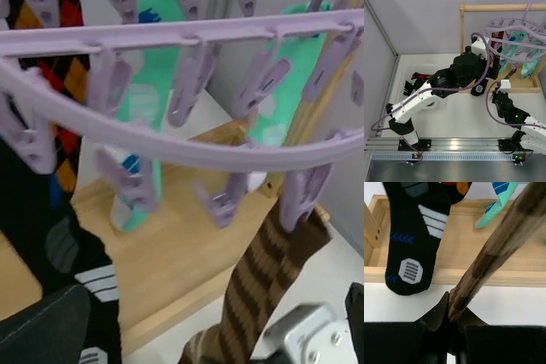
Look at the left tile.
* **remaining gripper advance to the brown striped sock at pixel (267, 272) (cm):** 9.3
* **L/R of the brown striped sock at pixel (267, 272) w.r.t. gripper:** right
